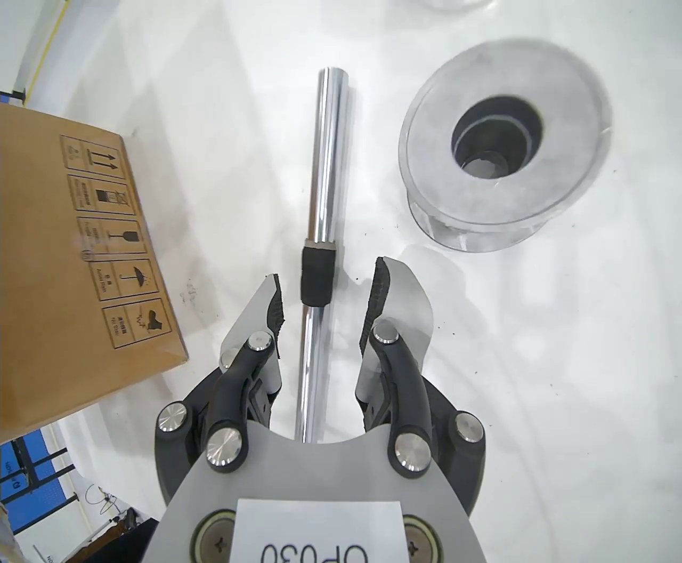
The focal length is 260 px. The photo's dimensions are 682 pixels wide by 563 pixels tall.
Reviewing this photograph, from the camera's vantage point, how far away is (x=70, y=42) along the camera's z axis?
167.1 centimetres

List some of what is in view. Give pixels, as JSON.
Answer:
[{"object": "flanged spool", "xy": [565, 105]}, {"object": "chrome rod", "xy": [326, 159]}]

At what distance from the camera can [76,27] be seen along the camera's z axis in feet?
5.265
